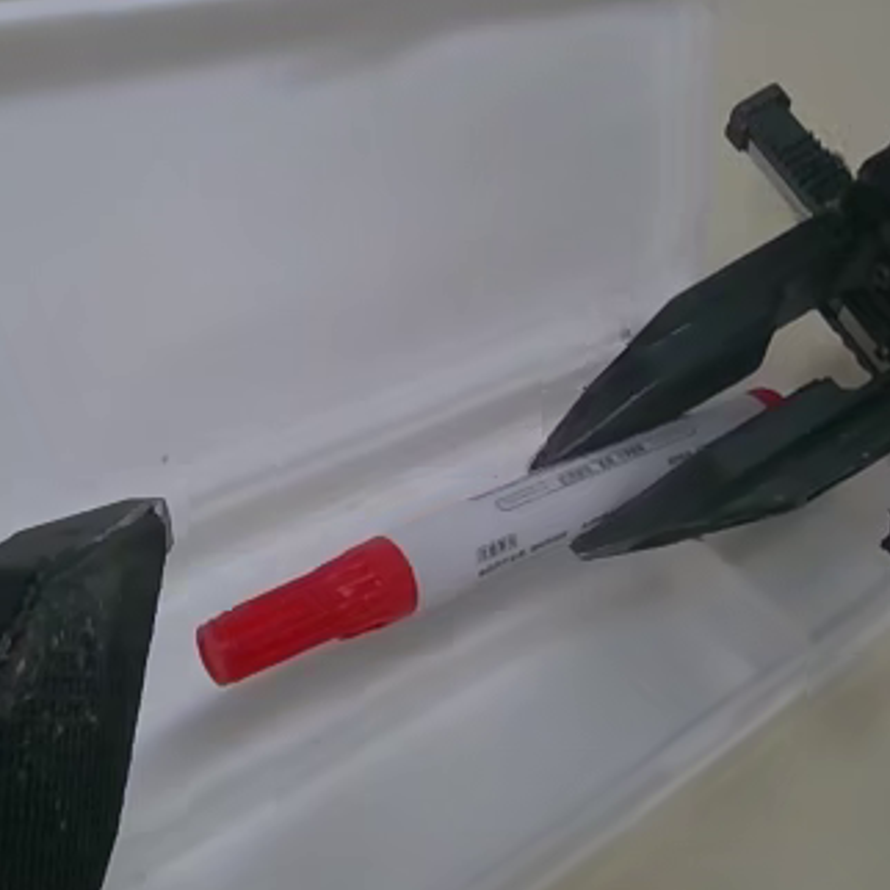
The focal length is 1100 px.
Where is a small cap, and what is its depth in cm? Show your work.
Pixel: (352, 598)
Endpoints: (201, 658), (410, 569)
Size in pixels = sqrt((410 - 201)**2 + (658 - 569)**2) = 227 px
Real size ~ 3.8 cm
Depth = focal length * real size / size in pixels = 1100 * 3.8 / 227 = 18.4 cm
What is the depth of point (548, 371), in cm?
25.7
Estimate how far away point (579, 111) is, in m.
0.23
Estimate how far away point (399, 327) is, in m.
0.23
